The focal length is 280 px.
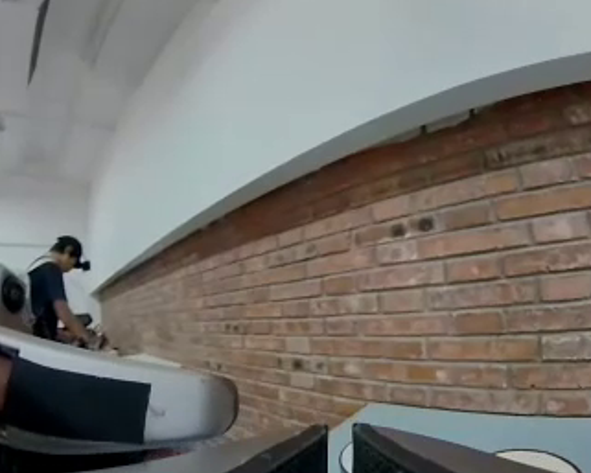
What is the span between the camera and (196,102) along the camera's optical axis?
126.3 cm

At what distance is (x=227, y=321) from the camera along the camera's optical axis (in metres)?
1.103

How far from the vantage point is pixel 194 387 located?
83 millimetres

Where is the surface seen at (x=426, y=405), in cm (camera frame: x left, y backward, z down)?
(-29.5, -51.2, 38.0)

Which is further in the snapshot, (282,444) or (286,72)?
(286,72)

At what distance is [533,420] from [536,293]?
0.255 m

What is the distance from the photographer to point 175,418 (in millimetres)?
74

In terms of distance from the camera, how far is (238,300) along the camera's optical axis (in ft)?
3.480

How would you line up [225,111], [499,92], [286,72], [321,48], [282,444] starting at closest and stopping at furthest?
[282,444] → [499,92] → [321,48] → [286,72] → [225,111]

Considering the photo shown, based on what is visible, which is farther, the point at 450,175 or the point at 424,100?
the point at 450,175

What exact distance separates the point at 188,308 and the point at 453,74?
1.414 m

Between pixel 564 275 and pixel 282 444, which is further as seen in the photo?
pixel 564 275

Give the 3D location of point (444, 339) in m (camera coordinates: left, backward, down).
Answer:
(-0.321, -0.517, 0.215)

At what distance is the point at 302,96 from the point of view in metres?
0.739

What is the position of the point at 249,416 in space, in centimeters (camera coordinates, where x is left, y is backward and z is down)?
(20.2, -95.7, 70.3)

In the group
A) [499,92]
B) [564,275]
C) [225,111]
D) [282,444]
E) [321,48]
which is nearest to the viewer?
[282,444]

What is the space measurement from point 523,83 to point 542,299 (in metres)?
0.415

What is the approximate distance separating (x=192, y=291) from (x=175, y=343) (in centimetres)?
39.7

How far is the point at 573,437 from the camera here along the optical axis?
24.6cm

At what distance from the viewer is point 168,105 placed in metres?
1.555

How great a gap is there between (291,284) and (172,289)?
99.6 centimetres

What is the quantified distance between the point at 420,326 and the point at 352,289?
0.205m

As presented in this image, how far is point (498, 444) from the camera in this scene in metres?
0.308
